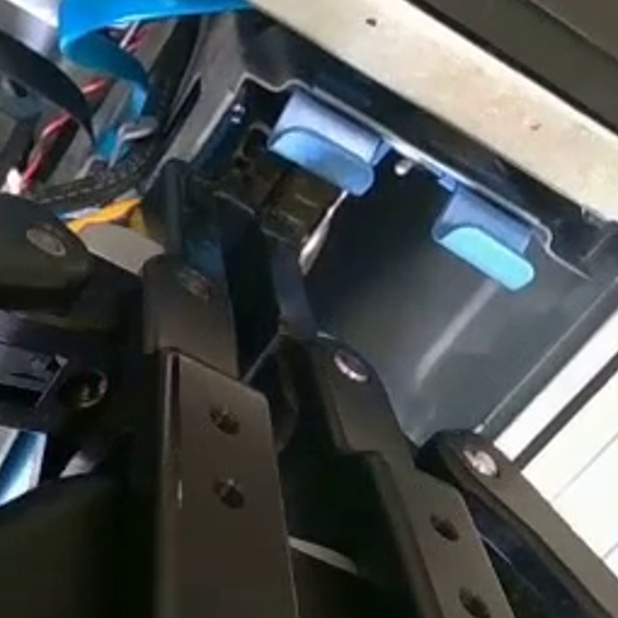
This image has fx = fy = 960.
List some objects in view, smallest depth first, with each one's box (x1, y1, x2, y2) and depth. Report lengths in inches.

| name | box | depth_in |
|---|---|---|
| blue plastic latch | [269, 90, 385, 196] | 5.6 |
| blue plastic latch | [431, 184, 536, 291] | 5.7 |

